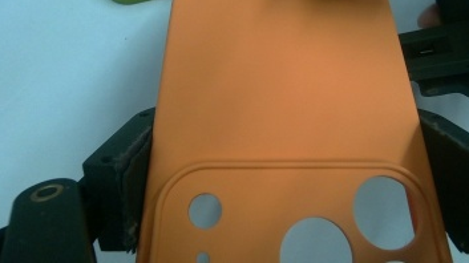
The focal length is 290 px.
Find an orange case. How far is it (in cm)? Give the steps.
Location: (287, 121)
Edge pixels: (158, 103), (413, 103)
Size in the image = 413 - 158 = 255 px
Actual size ≈ 7.0 cm
Distance = focal length × actual size / size in the image = 290 × 7.0 / 255 = 8.0 cm
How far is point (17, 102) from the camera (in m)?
0.159
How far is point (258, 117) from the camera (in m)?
0.077
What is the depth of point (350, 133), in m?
0.076
